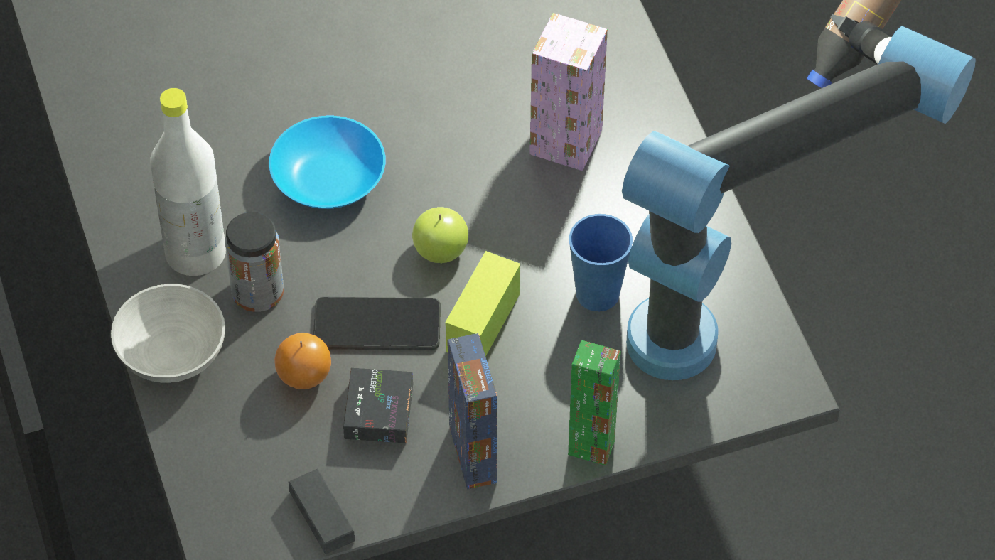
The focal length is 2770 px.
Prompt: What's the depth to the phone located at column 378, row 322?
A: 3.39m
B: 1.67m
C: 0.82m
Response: A

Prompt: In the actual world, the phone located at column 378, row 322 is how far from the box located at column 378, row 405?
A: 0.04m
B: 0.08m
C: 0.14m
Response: C

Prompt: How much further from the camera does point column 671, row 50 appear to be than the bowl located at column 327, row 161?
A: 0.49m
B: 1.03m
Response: B

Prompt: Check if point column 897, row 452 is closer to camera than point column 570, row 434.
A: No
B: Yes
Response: A

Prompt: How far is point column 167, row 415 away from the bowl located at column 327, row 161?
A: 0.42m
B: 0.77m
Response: A

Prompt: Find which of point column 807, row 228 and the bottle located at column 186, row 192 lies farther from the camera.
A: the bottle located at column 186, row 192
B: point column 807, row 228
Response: B

